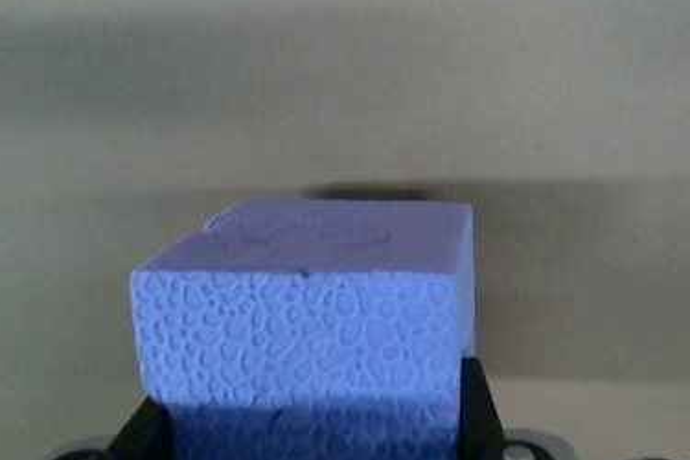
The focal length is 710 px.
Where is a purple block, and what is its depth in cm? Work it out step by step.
Pixel: (304, 328)
Edge pixels: (144, 382), (459, 382)
Size in the image = 459 - 144 = 315 px
Physical size: about 5.7 cm
Depth = focal length * physical size / size in the image = 710 * 5.7 / 315 = 12.8 cm
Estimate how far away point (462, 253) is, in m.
0.143
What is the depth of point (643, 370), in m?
0.201
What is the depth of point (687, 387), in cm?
20.0
